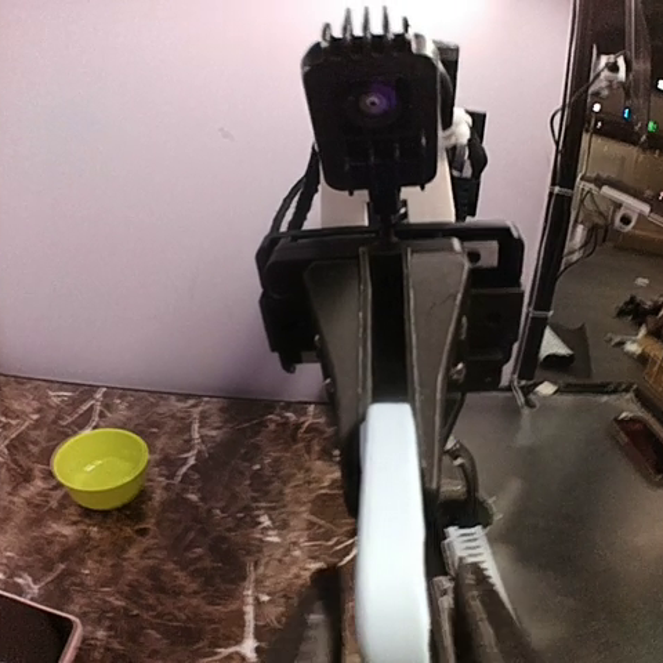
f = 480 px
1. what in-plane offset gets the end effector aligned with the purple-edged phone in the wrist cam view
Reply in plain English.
Roughly 303mm to the left and 252mm down.
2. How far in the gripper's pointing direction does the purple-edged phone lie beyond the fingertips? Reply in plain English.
Around 69mm forward.
